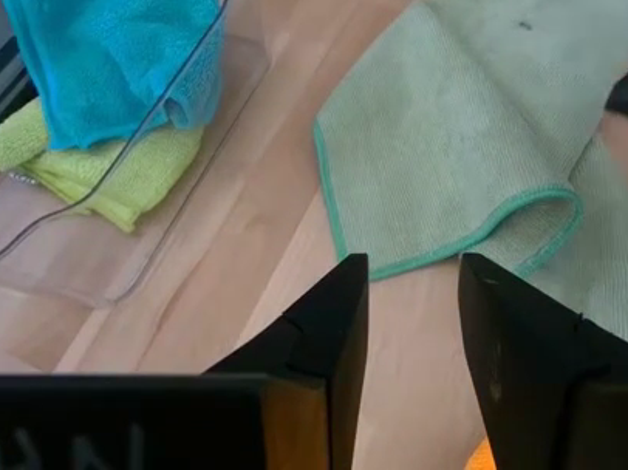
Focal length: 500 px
Q: If the robot kept only the left half of the image, would the cloth near [110, 16] still be visible?
A: yes
Q: The cloth near [110, 16] would end up on which side, left or right, if the picture were turned through 180°?
A: right
